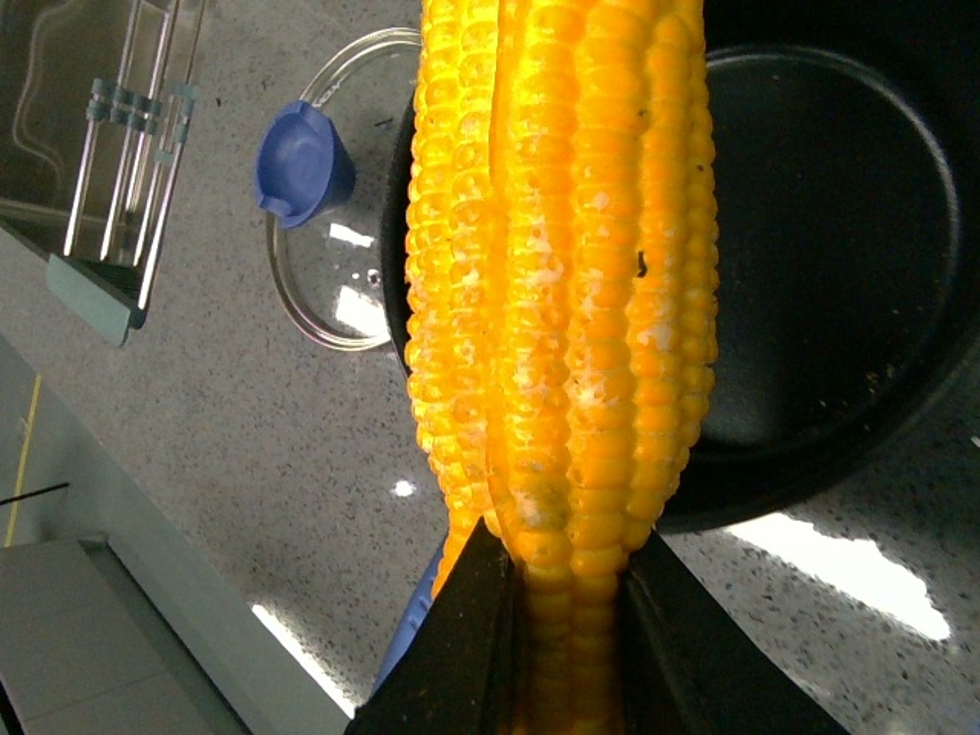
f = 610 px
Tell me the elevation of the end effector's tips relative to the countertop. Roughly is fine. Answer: The tool tip's height over the countertop is 14 cm.
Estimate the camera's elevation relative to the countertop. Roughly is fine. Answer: The camera is 23 cm above the countertop.
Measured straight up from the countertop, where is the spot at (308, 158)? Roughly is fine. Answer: The spot at (308, 158) is 5 cm above the countertop.
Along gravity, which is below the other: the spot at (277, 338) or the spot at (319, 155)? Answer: Of the spot at (277, 338) and the spot at (319, 155), the spot at (277, 338) is lower.
